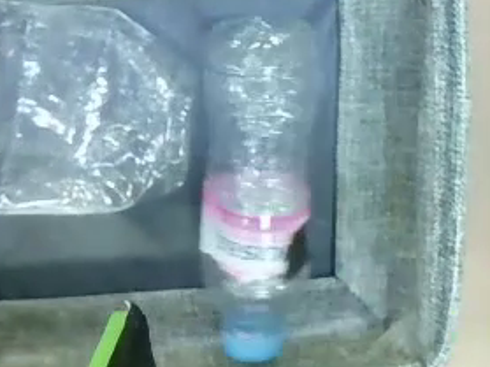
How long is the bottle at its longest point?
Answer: Physically, the bottle is about 7.0 inches in length.
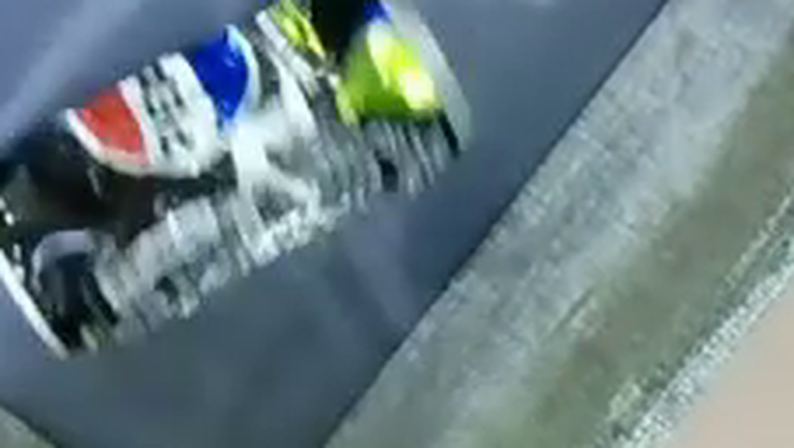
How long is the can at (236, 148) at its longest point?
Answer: Physically, the can at (236, 148) is about 4.5 inches in length.
